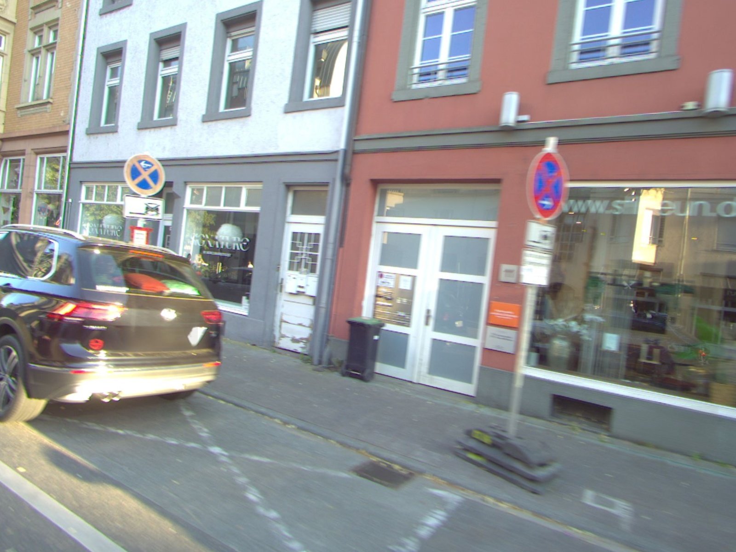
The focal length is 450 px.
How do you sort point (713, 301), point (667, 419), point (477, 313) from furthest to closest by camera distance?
point (713, 301) > point (477, 313) > point (667, 419)

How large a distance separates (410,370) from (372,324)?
39.8 inches

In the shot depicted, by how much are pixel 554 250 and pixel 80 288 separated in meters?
4.15

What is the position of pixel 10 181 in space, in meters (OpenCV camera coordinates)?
(-12.13, -3.07, 15.55)

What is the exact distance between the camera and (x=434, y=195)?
7224 millimetres

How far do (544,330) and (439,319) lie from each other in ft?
5.05

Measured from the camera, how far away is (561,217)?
13.9 feet

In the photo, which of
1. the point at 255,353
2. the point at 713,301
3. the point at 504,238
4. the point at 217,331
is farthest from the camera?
the point at 713,301

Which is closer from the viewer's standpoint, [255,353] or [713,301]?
[255,353]

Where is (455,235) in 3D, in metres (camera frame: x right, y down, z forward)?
(1.35, -0.60, 7.02)

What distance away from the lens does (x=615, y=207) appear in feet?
21.4

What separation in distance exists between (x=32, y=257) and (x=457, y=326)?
530 cm

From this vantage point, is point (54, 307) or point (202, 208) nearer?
point (54, 307)

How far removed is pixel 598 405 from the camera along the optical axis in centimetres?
550

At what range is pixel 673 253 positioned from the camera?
9156mm

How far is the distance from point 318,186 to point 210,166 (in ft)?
9.64

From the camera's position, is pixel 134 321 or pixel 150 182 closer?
pixel 134 321

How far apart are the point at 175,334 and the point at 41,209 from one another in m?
13.1

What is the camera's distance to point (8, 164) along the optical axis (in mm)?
15043

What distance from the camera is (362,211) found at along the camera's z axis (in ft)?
24.6

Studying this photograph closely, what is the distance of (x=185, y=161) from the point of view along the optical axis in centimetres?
995

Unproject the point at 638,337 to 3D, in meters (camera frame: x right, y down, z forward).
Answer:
(5.61, 1.24, 9.34)

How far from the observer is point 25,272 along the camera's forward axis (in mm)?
4090
